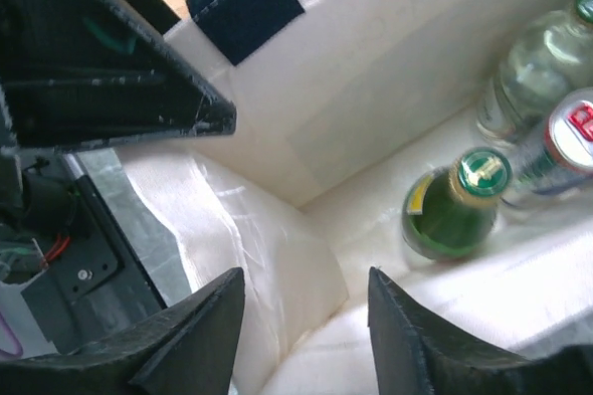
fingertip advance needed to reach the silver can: 4 inches
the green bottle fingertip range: 5 inches
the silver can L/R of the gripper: right
